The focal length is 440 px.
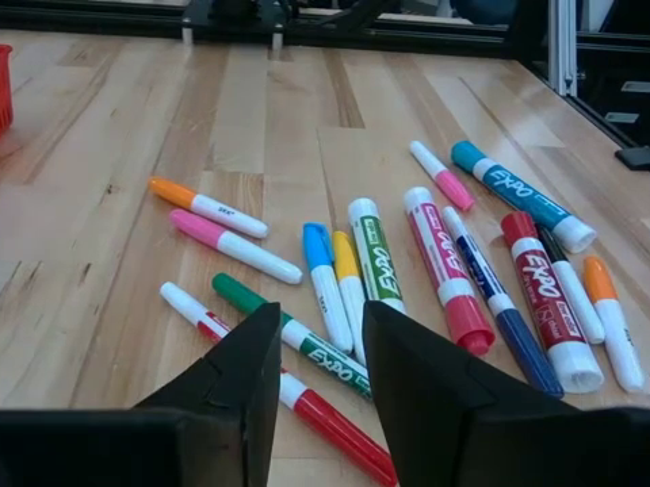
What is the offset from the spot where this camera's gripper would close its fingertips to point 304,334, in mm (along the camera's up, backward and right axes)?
(-21, -88, -10)

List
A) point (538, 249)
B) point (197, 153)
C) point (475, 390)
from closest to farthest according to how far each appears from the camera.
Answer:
1. point (475, 390)
2. point (538, 249)
3. point (197, 153)

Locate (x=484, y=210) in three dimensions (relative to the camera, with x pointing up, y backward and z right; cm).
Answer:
(2.3, -31.1, 10.8)

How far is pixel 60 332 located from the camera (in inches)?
7.57

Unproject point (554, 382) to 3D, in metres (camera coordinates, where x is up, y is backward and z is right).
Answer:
(-0.060, -0.198, 0.099)

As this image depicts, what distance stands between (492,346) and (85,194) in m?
0.256

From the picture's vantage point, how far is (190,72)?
0.441 m

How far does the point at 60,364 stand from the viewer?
181mm

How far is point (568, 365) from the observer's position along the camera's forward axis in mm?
199

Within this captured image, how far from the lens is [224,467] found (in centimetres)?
4.8

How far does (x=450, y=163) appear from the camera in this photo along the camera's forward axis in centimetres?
35.6

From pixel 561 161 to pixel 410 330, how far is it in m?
0.352

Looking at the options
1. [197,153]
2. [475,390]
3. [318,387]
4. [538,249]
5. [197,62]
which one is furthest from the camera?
[197,62]

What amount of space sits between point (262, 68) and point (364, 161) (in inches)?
8.06

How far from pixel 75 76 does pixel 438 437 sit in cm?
46.9

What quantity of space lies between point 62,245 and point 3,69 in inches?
6.48

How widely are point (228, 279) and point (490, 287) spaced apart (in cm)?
13.7

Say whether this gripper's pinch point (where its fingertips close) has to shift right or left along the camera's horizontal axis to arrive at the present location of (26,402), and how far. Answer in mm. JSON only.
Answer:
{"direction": "left", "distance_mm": 121}

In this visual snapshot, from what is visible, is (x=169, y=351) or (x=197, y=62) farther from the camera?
(x=197, y=62)

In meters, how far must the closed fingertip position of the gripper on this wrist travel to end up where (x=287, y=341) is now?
0.094

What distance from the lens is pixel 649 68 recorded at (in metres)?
0.597

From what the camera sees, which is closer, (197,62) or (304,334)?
(304,334)

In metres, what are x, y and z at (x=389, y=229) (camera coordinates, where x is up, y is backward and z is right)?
(0.009, -0.282, 0.040)

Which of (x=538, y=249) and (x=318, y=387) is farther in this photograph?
(x=538, y=249)

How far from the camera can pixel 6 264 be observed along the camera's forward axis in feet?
0.718

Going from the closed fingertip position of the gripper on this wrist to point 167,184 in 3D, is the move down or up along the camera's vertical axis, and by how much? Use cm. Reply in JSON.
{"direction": "up", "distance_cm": 5.8}

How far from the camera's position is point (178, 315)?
0.209 metres
